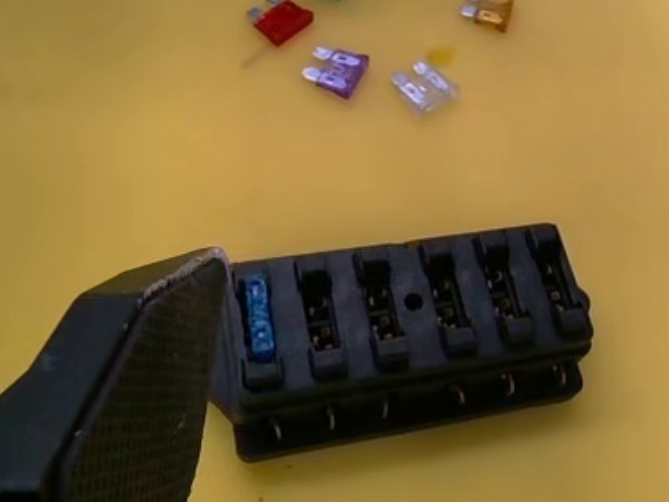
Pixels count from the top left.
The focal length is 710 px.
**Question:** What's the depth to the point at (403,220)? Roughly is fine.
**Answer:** That's 22 centimeters.

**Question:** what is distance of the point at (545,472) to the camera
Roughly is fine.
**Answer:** I'd say 19 centimeters.

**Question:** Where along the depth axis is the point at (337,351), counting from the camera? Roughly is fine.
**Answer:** Depth: 17 centimeters.

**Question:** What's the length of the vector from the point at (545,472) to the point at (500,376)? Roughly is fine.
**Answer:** Somewhere around 3 centimeters.

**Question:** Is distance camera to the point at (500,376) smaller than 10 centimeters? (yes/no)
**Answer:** No.

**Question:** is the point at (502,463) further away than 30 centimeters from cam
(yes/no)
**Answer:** No.

